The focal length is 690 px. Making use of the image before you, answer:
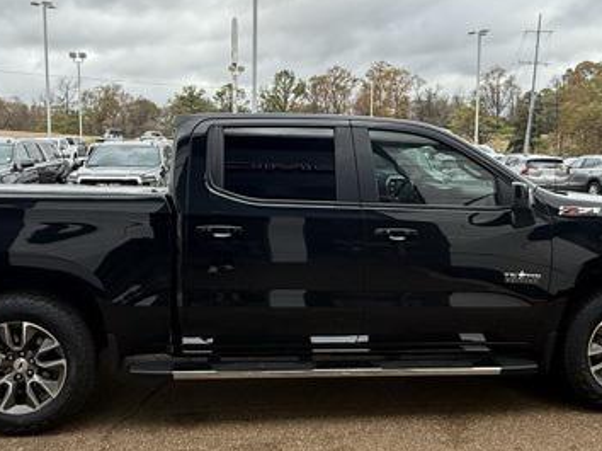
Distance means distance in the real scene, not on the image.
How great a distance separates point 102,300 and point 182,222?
67cm

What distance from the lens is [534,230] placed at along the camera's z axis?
4469 mm

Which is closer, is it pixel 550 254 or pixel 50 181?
pixel 550 254

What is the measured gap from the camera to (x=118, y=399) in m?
4.73

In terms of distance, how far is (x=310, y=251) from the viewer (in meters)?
4.21

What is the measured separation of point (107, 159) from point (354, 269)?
1242 cm

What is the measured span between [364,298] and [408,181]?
0.81 metres

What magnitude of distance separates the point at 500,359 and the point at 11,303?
3.04 metres

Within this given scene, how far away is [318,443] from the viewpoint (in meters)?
4.07

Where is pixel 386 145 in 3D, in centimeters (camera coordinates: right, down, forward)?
(55, -51, 448)

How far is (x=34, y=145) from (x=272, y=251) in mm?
15982

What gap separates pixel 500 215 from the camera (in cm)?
444

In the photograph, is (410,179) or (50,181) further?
(50,181)

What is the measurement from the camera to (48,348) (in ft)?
13.3

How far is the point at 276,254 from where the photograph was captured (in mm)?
4181

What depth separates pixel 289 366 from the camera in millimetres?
4193

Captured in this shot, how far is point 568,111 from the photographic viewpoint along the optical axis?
76564 mm

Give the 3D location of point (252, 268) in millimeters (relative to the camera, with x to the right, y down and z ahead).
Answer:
(-294, 256, 4164)

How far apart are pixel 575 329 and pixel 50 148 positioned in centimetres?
1928

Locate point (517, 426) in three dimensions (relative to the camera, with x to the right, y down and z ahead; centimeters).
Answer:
(135, 125, 438)
